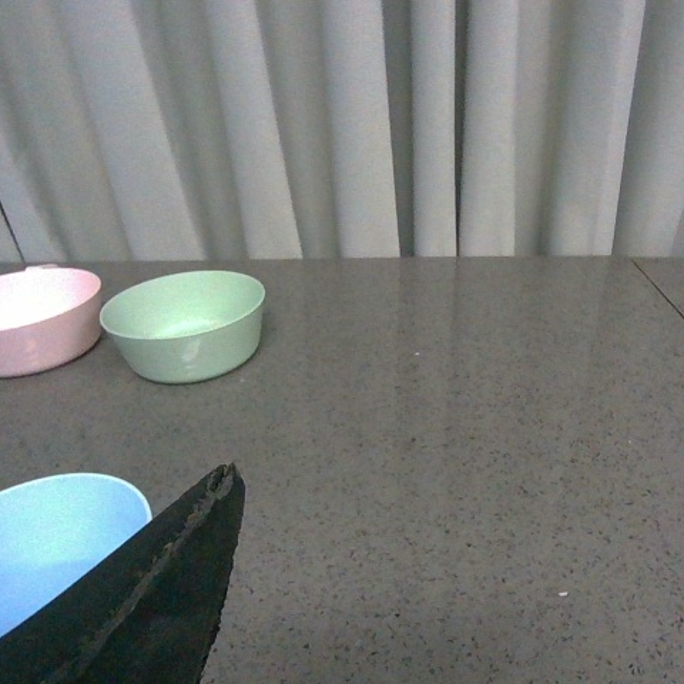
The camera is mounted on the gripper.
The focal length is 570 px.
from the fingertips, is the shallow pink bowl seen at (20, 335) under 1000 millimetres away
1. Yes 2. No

1.

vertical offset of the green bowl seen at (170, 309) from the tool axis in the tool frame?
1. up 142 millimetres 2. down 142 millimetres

2.

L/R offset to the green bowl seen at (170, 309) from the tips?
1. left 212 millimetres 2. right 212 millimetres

1.

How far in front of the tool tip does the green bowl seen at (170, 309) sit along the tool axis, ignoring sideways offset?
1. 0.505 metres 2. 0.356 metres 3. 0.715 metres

2.

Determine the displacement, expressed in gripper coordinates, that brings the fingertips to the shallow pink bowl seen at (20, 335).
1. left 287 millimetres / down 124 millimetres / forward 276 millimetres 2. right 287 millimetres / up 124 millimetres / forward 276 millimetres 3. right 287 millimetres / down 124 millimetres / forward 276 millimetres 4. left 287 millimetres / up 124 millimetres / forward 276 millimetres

1.

